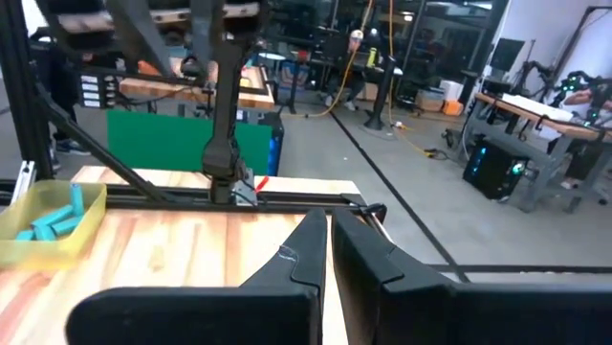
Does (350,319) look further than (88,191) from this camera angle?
No

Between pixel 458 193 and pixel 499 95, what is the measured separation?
1.230 m

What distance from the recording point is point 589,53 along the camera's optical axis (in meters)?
3.341

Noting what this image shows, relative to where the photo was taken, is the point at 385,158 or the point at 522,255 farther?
the point at 385,158

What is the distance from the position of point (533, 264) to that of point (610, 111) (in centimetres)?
166.0

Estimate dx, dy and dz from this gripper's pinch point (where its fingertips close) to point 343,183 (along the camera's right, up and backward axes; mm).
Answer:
(113, -24, -870)

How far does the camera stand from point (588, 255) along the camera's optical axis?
2465mm

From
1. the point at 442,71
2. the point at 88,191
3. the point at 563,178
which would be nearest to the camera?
the point at 88,191

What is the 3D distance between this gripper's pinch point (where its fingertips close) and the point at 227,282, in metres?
0.510

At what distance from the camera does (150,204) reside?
700 millimetres

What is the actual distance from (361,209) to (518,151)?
9.363 ft

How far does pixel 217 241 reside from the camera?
25.55 inches

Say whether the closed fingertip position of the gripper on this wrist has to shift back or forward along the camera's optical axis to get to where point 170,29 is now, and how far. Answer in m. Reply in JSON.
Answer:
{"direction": "forward", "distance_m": 0.181}

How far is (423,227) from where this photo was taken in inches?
95.17

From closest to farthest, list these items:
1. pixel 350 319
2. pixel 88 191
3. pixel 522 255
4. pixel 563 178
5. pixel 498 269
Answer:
pixel 350 319 → pixel 88 191 → pixel 498 269 → pixel 522 255 → pixel 563 178

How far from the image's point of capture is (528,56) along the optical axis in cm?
395.7

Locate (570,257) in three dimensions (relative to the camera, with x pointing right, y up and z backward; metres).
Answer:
(2.073, -0.680, -2.396)

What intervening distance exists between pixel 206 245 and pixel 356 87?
4.518 metres

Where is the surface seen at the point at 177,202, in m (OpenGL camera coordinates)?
(-0.293, -0.075, -0.715)

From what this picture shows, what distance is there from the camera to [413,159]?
12.202ft

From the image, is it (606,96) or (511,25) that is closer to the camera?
(606,96)

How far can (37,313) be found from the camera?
44.7 centimetres

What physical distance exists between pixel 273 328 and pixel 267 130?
1714mm

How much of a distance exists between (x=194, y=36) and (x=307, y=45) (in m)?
4.657

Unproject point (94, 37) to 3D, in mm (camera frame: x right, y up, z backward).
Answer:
(-185, 116, -270)

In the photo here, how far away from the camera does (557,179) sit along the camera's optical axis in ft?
10.262

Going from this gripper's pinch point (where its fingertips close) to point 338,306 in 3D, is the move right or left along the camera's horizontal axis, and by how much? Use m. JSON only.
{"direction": "right", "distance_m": 0.050}
